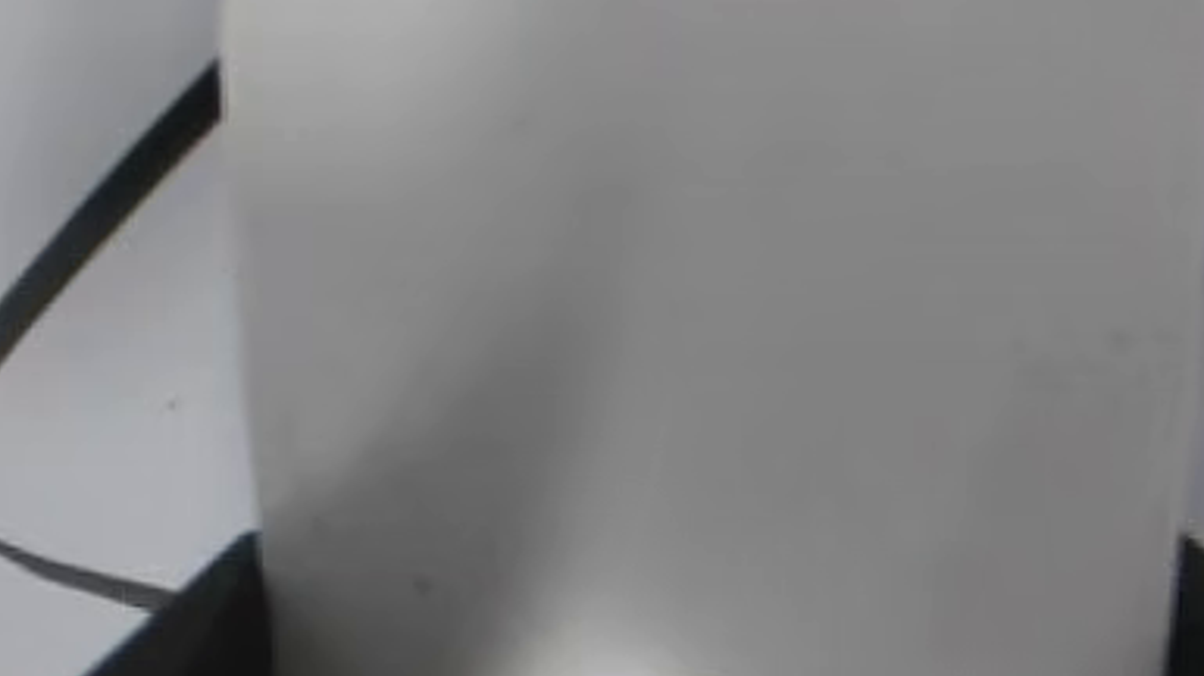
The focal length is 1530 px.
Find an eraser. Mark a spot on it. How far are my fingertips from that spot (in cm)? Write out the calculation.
Where the fingertips would meet: pixel (705, 631), depth ≈ 12.1 cm
Eraser: pixel (714, 402), depth ≈ 9.8 cm
Forward = object depth - fingertip depth = 9.8 - 12.1 = -2.3 cm
Right of the fingertips ≈ 0.1 cm
Down from the fingertips ≈ -1.9 cm
Straight-line distance = √(forward² + right² + down²) = √((-2.3)² + 0.1² + (-1.9)²) = 3.0 cm
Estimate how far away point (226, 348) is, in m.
0.152
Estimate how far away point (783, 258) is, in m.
0.096
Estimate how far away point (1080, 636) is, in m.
0.102
